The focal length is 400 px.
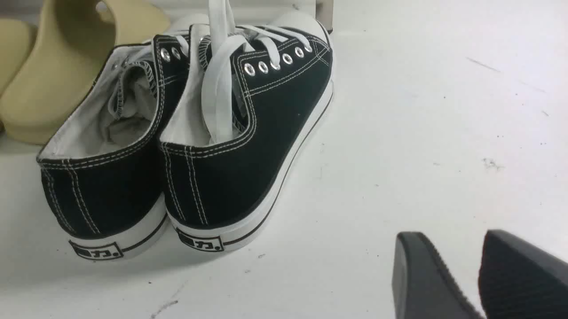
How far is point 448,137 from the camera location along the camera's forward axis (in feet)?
1.08

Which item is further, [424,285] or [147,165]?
[147,165]

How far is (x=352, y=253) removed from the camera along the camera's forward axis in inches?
9.92

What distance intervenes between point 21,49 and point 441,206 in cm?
40.2

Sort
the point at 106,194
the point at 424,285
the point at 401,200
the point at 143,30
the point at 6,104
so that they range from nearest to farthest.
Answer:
the point at 424,285, the point at 106,194, the point at 401,200, the point at 6,104, the point at 143,30

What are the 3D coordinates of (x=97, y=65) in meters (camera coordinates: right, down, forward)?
(-0.186, -0.098, 0.404)

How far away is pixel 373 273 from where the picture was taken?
0.24m

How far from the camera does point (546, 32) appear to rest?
1.479 ft

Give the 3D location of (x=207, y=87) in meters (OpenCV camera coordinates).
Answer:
(-0.050, -0.050, 0.266)

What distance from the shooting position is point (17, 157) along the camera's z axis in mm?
344

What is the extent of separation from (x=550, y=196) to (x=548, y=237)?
0.122 feet

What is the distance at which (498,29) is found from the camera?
0.46m

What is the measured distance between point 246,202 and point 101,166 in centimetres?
8.1

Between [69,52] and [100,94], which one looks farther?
[69,52]

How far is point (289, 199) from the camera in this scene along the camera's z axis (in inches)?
11.38

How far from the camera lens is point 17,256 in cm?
26.8

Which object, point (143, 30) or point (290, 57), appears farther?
point (143, 30)

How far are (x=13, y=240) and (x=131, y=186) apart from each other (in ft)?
0.38

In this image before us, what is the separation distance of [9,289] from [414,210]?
26.4cm

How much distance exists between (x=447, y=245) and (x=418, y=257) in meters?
0.17

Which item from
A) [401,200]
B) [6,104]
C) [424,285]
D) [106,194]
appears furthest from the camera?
[6,104]

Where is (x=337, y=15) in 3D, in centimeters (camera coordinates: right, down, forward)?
(6.8, -18.9, 51.5)

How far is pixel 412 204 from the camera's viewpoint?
0.28 meters
